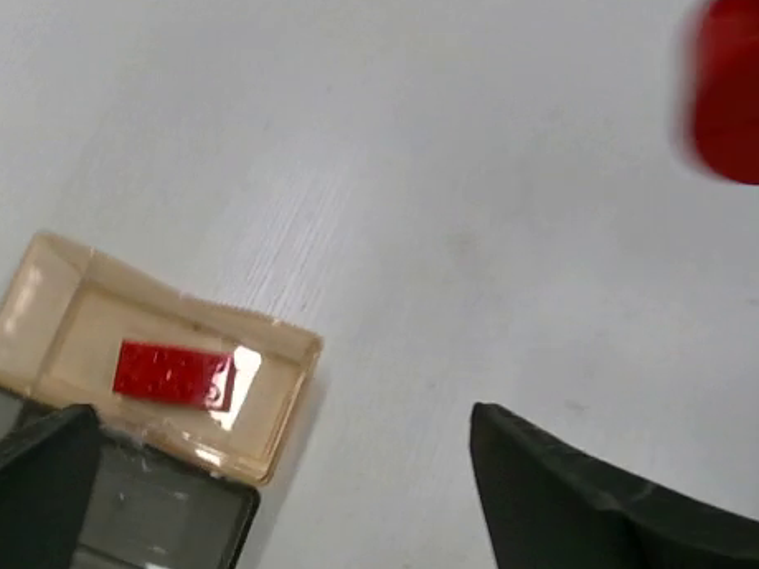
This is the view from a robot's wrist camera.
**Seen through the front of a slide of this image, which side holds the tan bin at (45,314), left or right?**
left

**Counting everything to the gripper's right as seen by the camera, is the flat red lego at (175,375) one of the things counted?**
no

